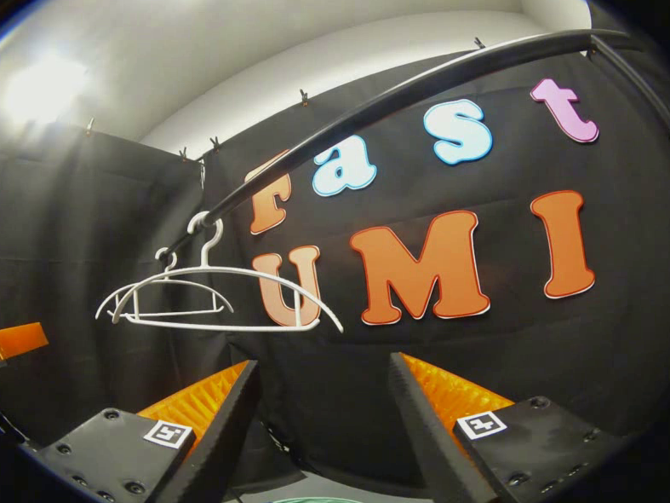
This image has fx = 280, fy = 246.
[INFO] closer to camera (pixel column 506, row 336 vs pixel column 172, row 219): pixel column 506, row 336
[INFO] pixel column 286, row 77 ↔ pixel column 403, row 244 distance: 1700mm
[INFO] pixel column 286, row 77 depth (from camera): 1570mm
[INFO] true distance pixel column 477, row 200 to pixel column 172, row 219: 1206mm
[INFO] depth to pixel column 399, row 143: 780mm
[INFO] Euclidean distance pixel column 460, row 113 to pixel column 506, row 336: 742mm
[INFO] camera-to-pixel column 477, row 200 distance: 664mm
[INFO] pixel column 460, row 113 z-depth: 676mm
